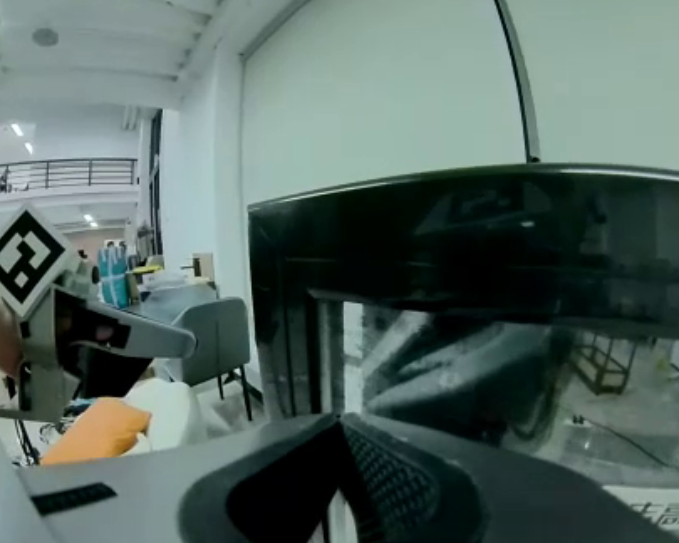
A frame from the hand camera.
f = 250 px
Operator: What's the depth of point [129, 205] in this frame, in feet?
Robot: ~17.6 feet
Operator: What's the depth of point [170, 396] in this frame, in feet?
Robot: ~2.9 feet
Operator: What's the depth of point [294, 188] in this frame, in feet?
Robot: ~4.3 feet
